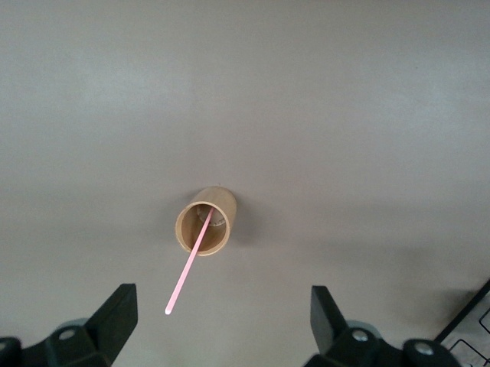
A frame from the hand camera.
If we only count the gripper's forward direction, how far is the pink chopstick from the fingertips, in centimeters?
18.9 centimetres
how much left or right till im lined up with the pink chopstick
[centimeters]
left 7.7 centimetres
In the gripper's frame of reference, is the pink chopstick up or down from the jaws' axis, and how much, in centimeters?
down 10.0 centimetres
